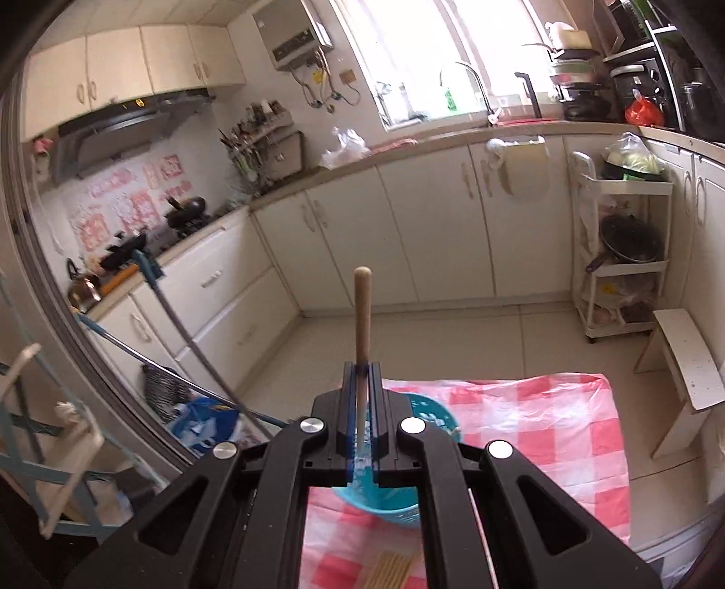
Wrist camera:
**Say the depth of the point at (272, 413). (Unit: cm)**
111.6 centimetres

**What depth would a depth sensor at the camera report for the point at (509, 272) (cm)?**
107.9 centimetres

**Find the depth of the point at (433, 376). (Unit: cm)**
102.4 centimetres

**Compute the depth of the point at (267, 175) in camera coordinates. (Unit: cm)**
163.1 centimetres

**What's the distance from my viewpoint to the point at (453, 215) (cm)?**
103.6 centimetres

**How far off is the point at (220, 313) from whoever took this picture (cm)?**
118.7 centimetres

